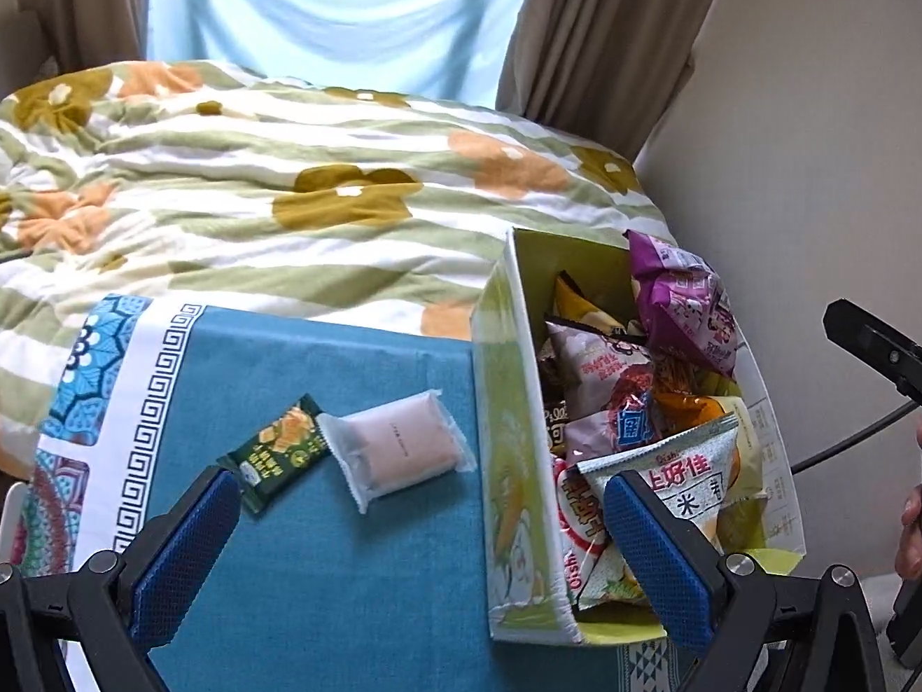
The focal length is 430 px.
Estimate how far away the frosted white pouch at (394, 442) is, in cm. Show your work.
True size: about 10.0 cm
Opposite edges: (339, 464), (454, 420)
Apparent size = sqrt((454 - 339)^2 + (464 - 420)^2) = 123 px
Distance from the camera = focal length * true size / apparent size = 430 * 10.0 / 123 = 35.0 cm
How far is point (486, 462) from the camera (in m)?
0.333
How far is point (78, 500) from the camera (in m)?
0.260
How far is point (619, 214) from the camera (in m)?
0.962
